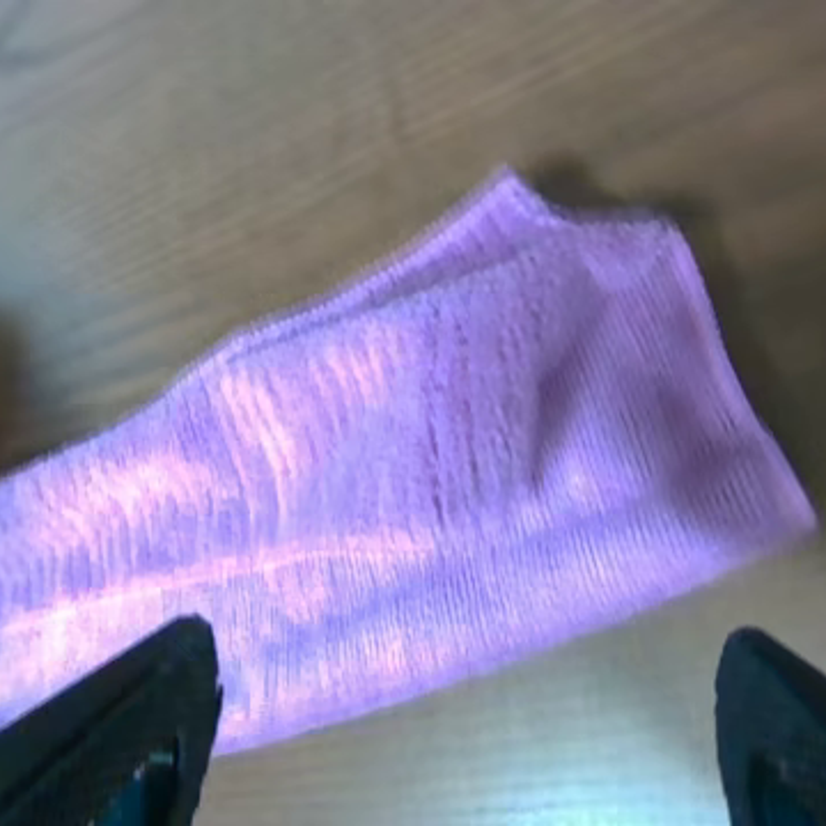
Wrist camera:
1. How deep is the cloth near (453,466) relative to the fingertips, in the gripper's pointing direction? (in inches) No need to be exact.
I'd say 3 inches.
